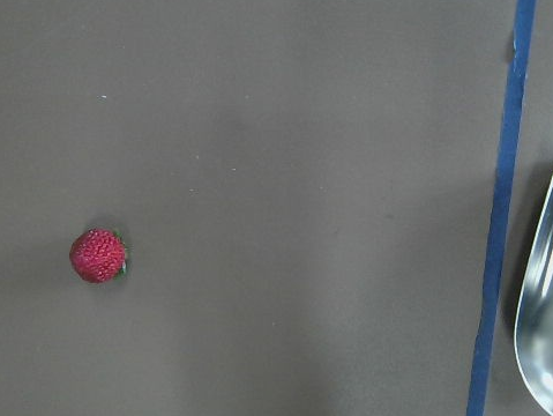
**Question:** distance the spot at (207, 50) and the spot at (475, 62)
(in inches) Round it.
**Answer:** 6 in

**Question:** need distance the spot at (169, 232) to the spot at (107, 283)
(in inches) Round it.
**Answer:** 2 in

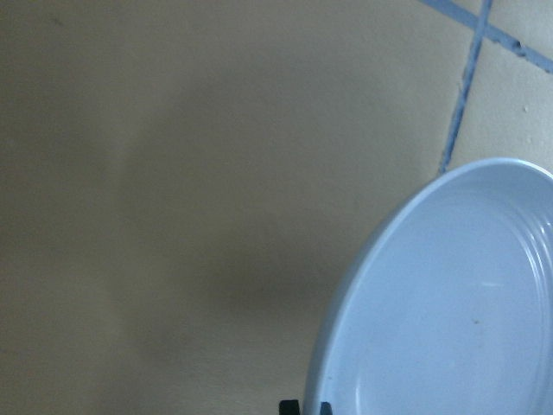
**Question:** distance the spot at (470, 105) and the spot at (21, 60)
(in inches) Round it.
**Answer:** 11 in

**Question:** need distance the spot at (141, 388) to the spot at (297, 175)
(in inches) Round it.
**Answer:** 5 in

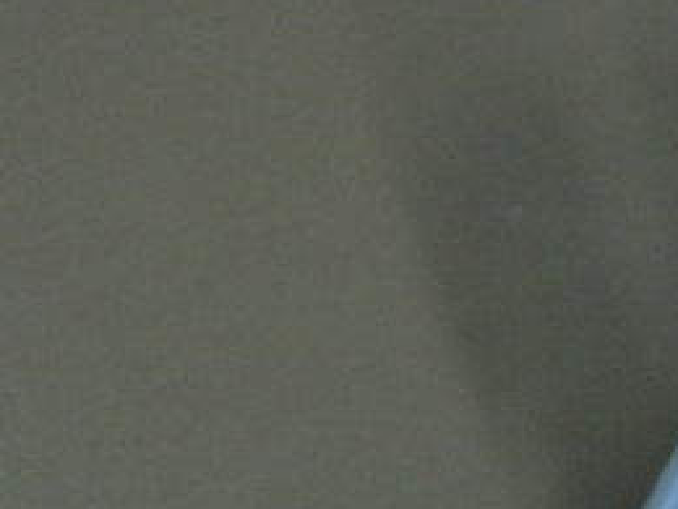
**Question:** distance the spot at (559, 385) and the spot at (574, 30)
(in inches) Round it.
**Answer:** 2 in

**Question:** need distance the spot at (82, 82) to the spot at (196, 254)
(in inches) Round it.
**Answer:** 1 in

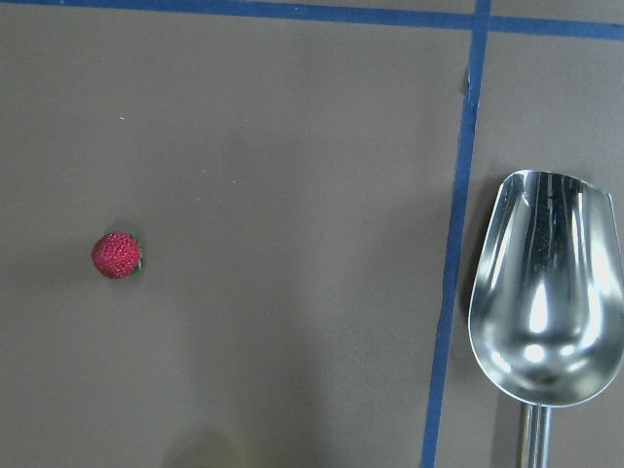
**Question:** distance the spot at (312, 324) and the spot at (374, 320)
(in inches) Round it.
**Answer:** 2 in

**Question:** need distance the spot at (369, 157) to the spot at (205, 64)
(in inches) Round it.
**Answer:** 5 in

